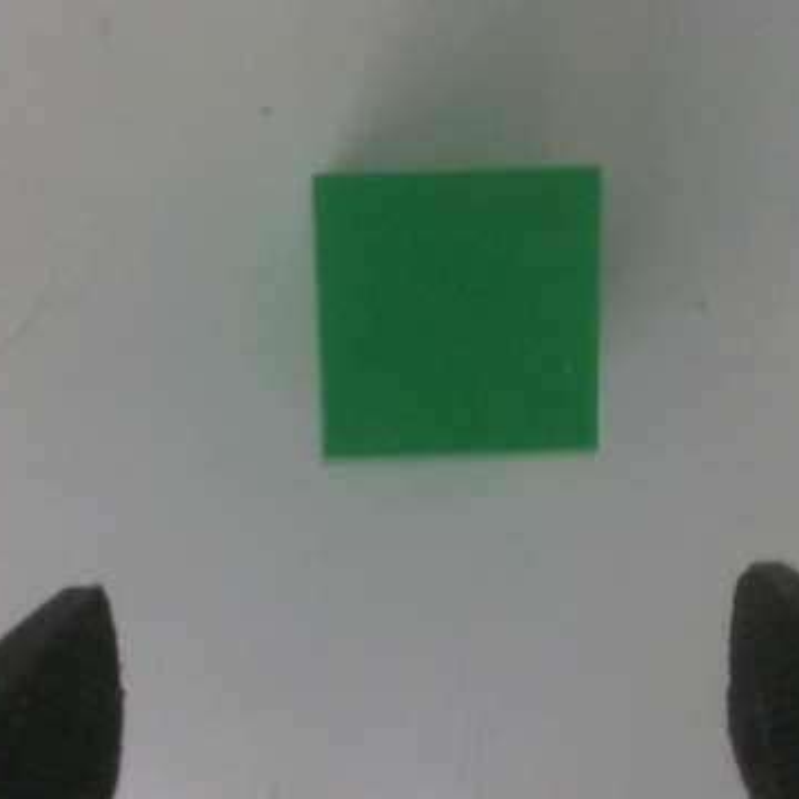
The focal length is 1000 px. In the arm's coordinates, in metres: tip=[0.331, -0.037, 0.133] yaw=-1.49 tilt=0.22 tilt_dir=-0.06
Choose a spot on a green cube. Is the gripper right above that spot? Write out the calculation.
Green cube: pixel (456, 251)
Where the gripper would land: (408, 451)
Error right in the picture ≈ 0.009 m
Error up in the picture ≈ 0.044 m
Picture right, in the arm's axes = (cos(yaw), sin(yaw)) = (cos(-1.49), sin(-1.49)) = (0.081, -0.997)
Picture up, in the arm's axes = (-sin(yaw), cos(yaw)) = (0.997, 0.081)
Move = error right · picture right + error up · picture up = 0.009 · (0.081, -0.997) + 0.044 · (0.997, 0.081) = (0.045, -0.005) m
New position = tip + move = (0.331, -0.037) + (0.045, -0.005) = (0.376, -0.042) m
Length of the move = √(0.045² + (-0.005)²) = 0.045 m
Lined up (within 0.02 m)? 0.045 ≥ 0.02, so no
